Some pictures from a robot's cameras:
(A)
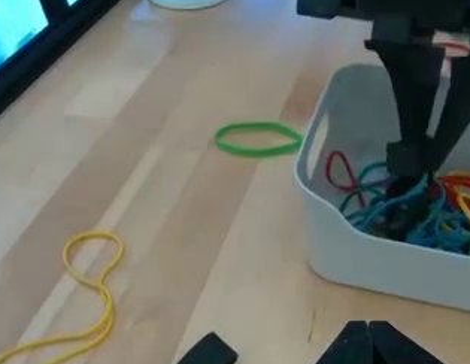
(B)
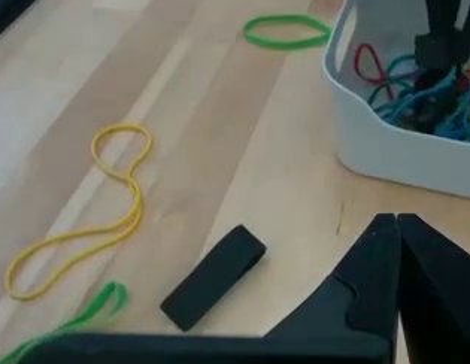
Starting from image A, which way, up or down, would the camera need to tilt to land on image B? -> down
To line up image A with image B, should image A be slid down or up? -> up
